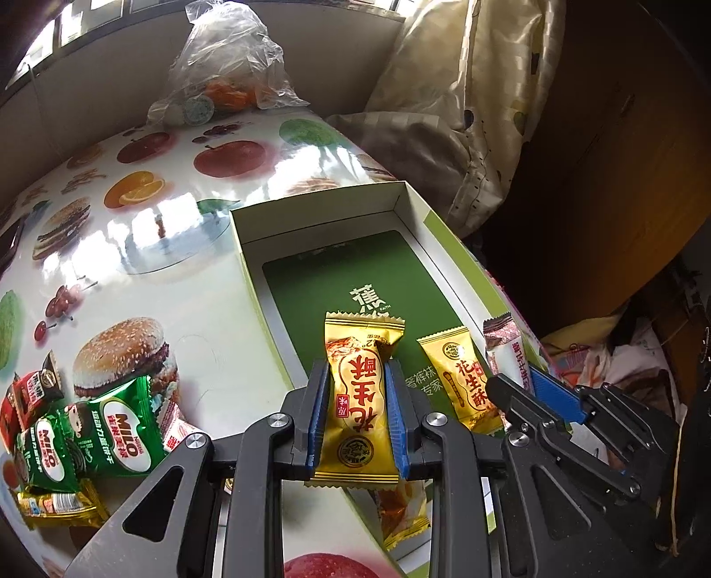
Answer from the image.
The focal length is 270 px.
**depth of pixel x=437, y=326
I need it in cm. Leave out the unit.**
18.8

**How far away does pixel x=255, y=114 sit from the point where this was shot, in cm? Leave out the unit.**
31.7

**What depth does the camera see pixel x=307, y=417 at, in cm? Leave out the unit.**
8.0

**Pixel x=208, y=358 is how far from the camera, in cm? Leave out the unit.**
14.5

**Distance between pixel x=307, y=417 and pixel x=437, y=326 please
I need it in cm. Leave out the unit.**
13.2

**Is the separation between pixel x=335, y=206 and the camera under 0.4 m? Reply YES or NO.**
YES.

